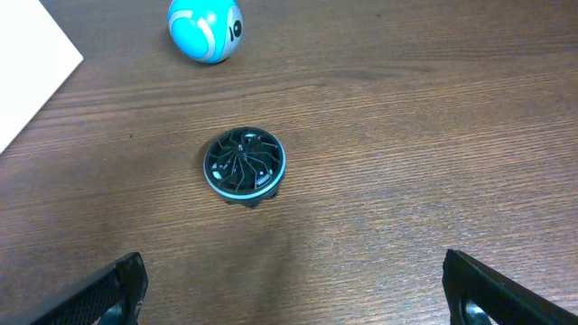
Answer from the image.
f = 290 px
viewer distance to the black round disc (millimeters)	185
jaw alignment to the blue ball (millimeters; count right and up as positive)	(-62, 71)
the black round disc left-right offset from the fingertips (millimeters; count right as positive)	-26
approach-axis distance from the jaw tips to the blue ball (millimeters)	170
